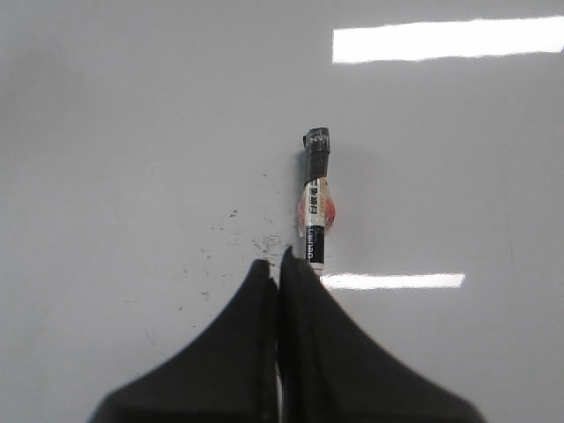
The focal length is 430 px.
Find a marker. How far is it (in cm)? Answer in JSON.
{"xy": [315, 209], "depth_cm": 33.0}
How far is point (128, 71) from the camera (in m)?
0.393
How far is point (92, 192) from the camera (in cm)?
36.5
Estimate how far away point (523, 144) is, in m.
0.362
